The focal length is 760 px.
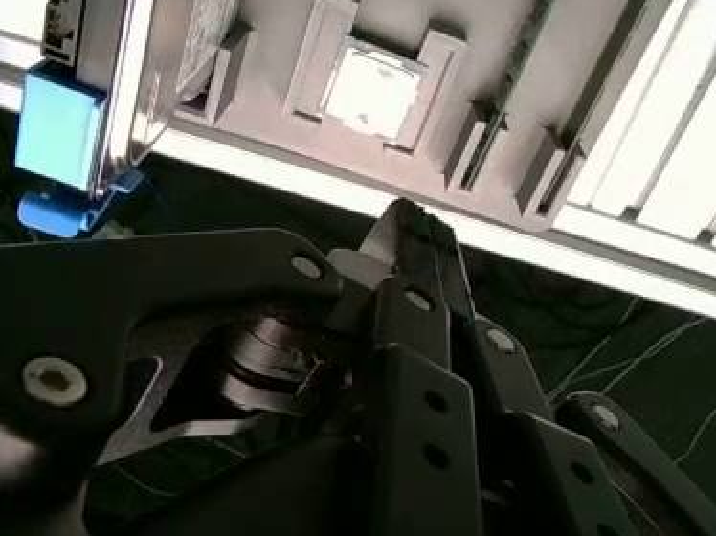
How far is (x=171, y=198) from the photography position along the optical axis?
1309 mm

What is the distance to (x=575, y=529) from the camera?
0.273ft

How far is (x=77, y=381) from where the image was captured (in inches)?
2.86

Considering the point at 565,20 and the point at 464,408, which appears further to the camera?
the point at 565,20

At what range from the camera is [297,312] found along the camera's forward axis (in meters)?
0.108

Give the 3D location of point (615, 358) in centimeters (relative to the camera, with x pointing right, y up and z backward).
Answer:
(48.7, -17.2, -143.0)

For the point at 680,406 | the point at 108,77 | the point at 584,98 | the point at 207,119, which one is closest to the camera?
the point at 108,77

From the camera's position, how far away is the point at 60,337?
0.251 ft

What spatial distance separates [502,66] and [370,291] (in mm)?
231

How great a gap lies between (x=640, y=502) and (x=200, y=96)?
0.250 m

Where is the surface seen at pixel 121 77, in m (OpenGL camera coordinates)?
(-0.060, 0.048, -0.193)

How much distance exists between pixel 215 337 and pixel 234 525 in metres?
0.042

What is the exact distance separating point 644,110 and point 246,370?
0.287 meters

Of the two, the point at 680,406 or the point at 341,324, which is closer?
the point at 341,324

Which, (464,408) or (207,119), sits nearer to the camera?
(464,408)

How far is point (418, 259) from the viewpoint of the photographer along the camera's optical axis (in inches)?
5.70

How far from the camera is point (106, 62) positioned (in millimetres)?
189

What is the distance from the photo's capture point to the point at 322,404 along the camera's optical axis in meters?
0.113

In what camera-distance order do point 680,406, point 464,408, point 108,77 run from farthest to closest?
point 680,406, point 108,77, point 464,408

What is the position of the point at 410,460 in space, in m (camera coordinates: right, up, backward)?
(0.006, -0.020, -0.080)

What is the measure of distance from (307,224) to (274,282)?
121.7cm

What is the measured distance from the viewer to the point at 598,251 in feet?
1.254

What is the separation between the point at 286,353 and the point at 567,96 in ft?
0.857
